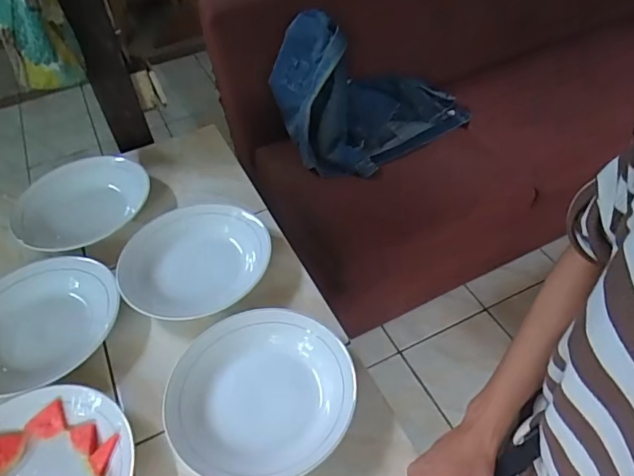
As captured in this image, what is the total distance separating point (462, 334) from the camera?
4.740 feet

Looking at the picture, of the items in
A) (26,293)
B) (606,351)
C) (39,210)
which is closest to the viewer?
(606,351)

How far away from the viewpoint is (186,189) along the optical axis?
900 millimetres

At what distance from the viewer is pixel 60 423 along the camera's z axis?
598 mm

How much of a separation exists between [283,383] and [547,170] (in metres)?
1.17

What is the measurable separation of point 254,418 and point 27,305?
14.64 inches

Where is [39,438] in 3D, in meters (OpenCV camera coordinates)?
(-0.325, 0.236, 0.591)

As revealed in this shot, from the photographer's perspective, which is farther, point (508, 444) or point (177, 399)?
point (177, 399)

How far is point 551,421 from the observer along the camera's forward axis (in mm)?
305

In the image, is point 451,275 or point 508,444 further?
point 451,275

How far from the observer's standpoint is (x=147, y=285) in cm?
73.1

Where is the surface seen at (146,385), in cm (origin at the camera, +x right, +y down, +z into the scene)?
(-22.2, 19.2, 65.4)

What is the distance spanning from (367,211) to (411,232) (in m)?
0.14

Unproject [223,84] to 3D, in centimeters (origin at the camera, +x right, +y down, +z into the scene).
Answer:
(-27.2, -44.7, 149.1)

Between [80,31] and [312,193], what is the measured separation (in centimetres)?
65.2

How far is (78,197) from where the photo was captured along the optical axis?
2.878 ft

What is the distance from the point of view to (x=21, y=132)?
6.841ft

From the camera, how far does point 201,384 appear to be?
2.056 feet

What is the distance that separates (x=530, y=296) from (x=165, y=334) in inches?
46.33

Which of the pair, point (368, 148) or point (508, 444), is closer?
point (508, 444)

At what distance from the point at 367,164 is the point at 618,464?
1.16 meters

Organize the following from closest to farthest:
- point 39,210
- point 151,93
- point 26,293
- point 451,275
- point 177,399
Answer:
1. point 177,399
2. point 26,293
3. point 39,210
4. point 151,93
5. point 451,275

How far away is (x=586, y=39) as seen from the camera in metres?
1.68
